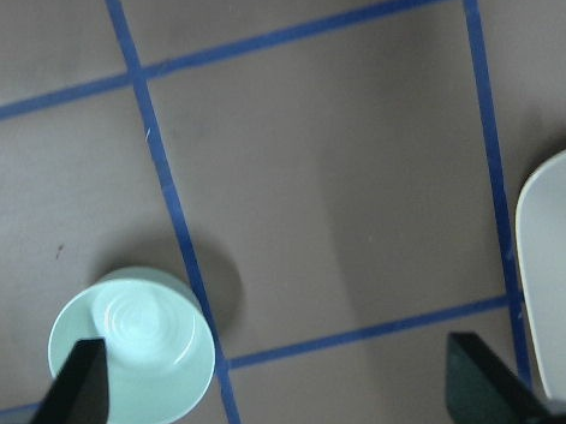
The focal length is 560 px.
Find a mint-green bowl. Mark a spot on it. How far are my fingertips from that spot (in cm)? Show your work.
Where the fingertips would meet: pixel (273, 347), depth ~ 16.0 cm
Mint-green bowl: pixel (142, 309), depth ~ 43.6 cm
Forward = object depth - fingertip depth = 43.6 - 16.0 = 27.6 cm
Right of the fingertips ~ -8.2 cm
Down from the fingertips ~ 6.9 cm
Straight-line distance = sqrt(forward**2 + right**2 + down**2) = sqrt(27.6**2 + (-8.2)**2 + 6.9**2) = 29.6 cm
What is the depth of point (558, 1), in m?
0.384
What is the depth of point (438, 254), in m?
0.427
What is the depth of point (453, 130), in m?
0.405
